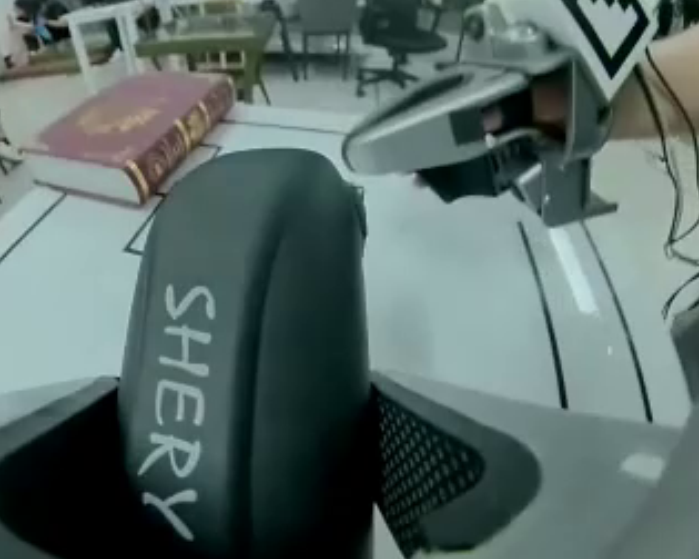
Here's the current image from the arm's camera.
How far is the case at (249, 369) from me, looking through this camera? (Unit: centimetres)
~8 cm
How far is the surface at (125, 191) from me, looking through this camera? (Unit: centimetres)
~23 cm
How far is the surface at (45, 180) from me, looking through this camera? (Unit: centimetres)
~23 cm
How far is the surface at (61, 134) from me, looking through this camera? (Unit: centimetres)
~23 cm
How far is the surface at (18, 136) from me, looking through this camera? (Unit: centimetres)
~155 cm
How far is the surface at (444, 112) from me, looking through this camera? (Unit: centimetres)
~16 cm
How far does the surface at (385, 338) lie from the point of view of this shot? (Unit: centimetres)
~22 cm
